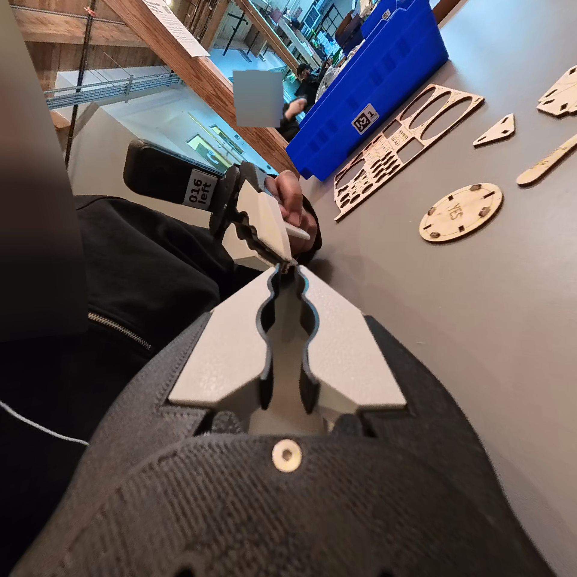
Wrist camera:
1. how far pixel (502, 112) from pixel (473, 395)
In cm, please. Number only.
24.3
2. Is the distance from the camera to pixel (408, 53) smaller than the distance from the camera to pixel (502, 112)?
no
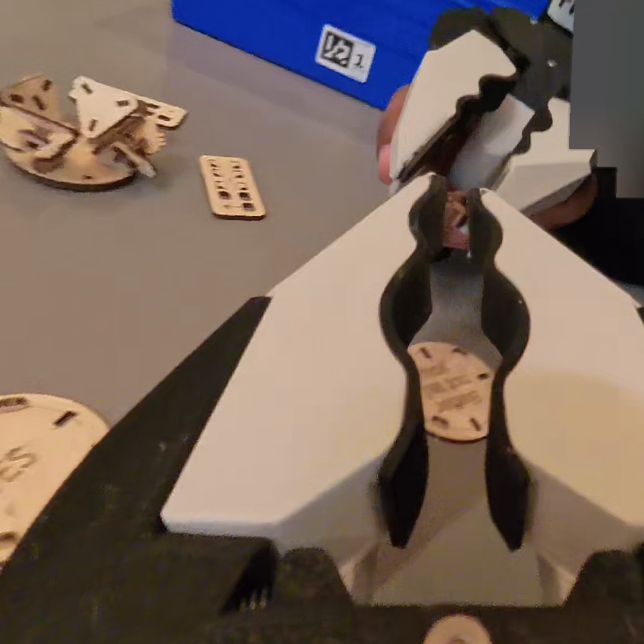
3. how far pixel (153, 258) from pixel (498, 561)
In cm, please. Number only.
18.5
4. Is the distance from the camera to pixel (153, 258) smaller than the distance from the camera to pixel (387, 15)?
yes
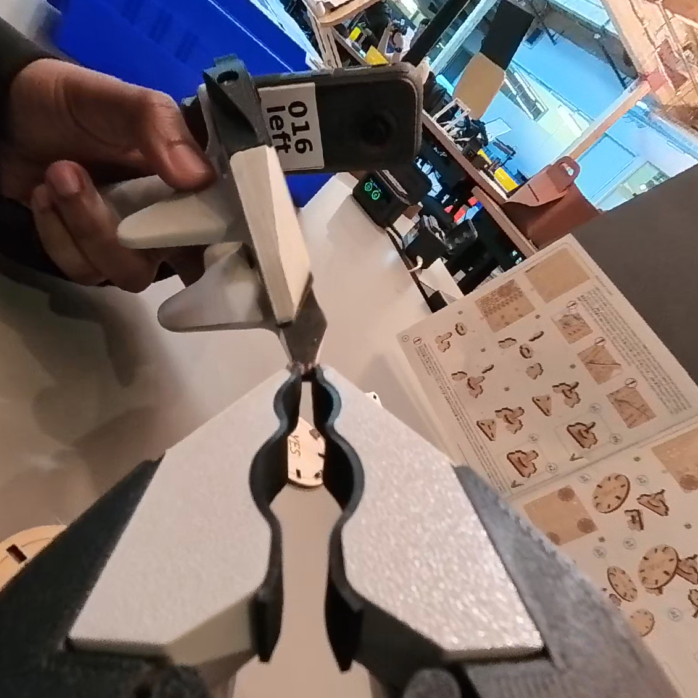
5. how far pixel (544, 397) from pixel (36, 211)
In cm, please. Number only.
36.5
6. Is the distance from the camera to pixel (580, 397) smaller than the distance from the camera to pixel (36, 211)?
no
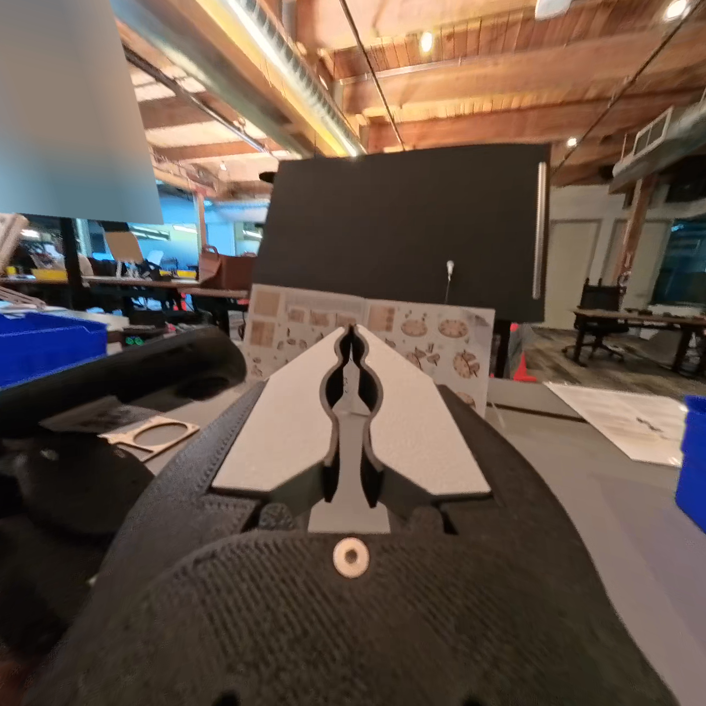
7. how far pixel (547, 151) from pixel (237, 297)
In cm, please. Number only.
206.8
8. Is the distance from the camera to pixel (237, 297) smaller than the distance from the camera to pixel (312, 399)?
no
